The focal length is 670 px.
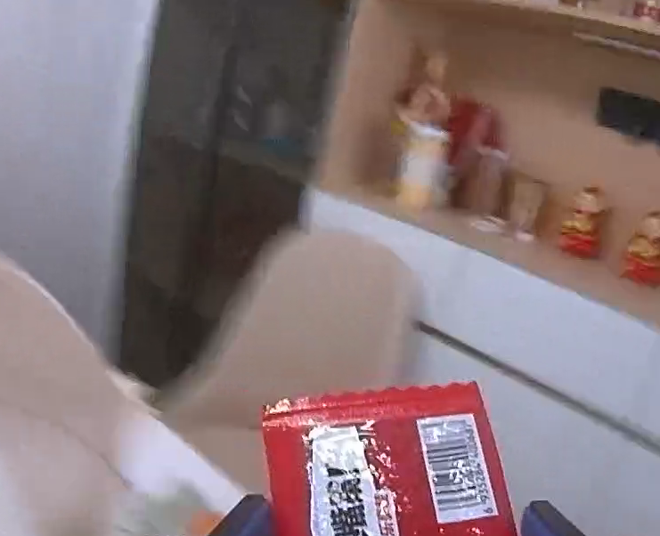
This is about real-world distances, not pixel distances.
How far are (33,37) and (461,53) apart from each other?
3.887 ft

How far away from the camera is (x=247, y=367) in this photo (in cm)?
139.5

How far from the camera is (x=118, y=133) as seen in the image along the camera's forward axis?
201.1cm

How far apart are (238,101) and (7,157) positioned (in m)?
0.722

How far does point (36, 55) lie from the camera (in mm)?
1736

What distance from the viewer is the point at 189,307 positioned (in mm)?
1897

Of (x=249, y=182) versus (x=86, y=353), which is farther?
(x=249, y=182)

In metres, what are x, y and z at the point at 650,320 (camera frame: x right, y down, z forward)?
(0.511, 0.076, 0.978)

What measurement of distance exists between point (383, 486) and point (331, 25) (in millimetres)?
1448

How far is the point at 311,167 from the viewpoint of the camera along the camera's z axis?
152.2 cm

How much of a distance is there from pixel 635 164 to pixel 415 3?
1.991ft

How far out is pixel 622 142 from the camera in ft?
4.061

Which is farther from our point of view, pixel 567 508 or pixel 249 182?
pixel 249 182

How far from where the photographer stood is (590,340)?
1.050 metres

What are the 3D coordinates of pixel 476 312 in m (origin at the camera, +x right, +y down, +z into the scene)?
(0.271, 0.081, 1.210)

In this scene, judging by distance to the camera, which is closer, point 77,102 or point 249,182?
point 249,182

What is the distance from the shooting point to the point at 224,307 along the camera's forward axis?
5.822 feet

